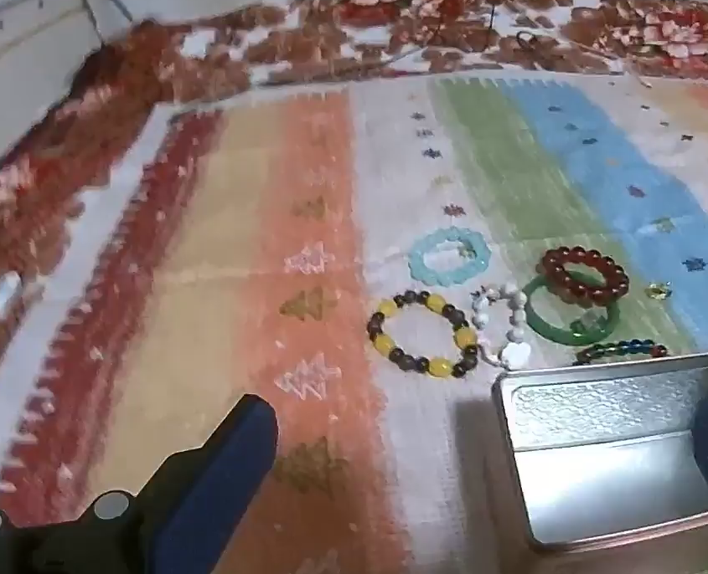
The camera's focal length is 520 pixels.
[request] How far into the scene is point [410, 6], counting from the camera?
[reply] 99cm
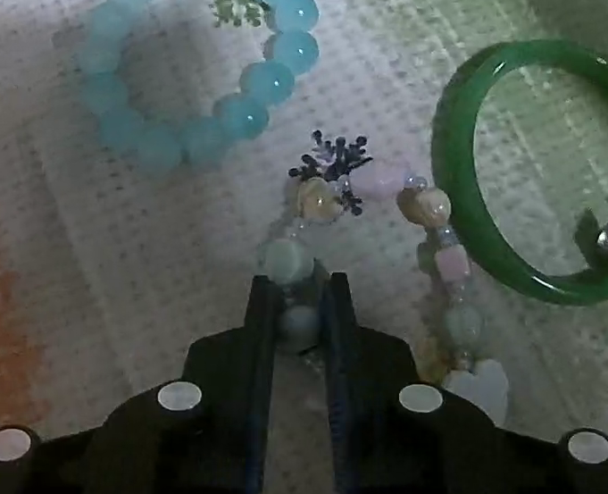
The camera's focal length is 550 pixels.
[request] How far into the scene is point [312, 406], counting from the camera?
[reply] 12cm
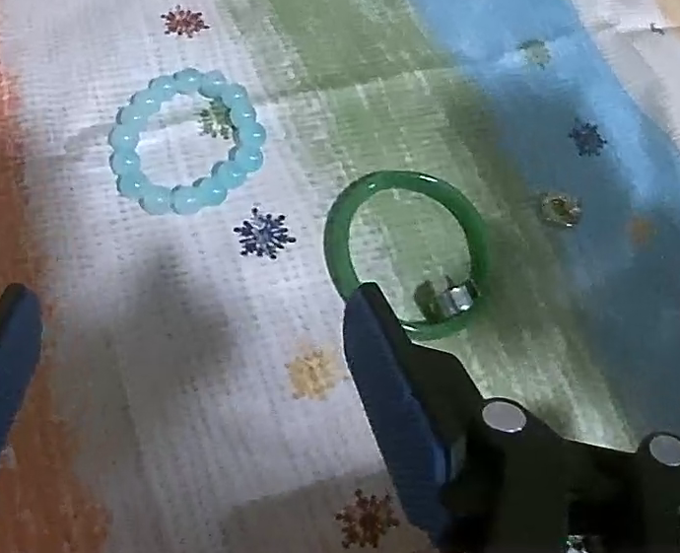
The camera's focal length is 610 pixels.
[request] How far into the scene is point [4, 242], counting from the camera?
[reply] 21cm
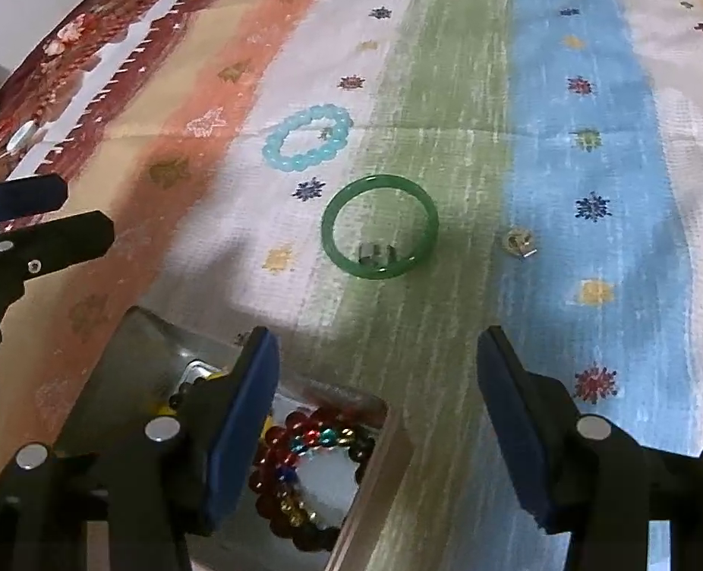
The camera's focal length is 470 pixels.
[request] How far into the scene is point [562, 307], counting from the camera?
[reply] 24cm
